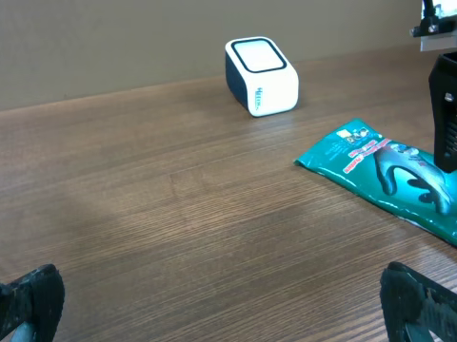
I can touch the small white box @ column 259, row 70 with my fingertips by moving 0.05m to the right, 0.00m up and 0.42m forward.
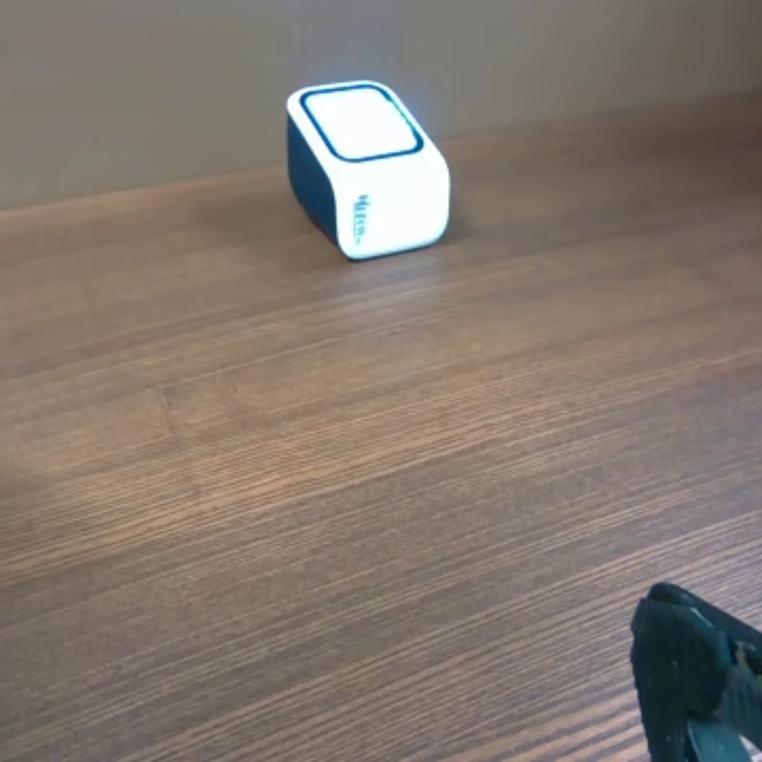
I can touch the small white box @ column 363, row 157 with my fingertips by moving 0.05m to the right, 0.00m up and 0.42m forward.
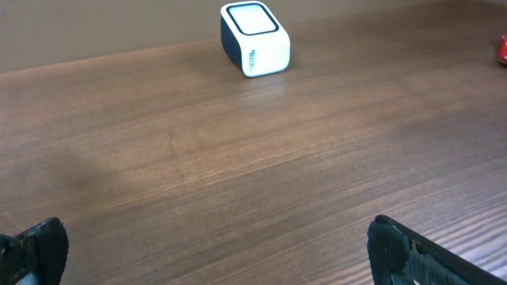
I can touch the small white box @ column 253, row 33 with my fingertips by moving 0.05m to the right, 0.00m up and 0.42m forward.
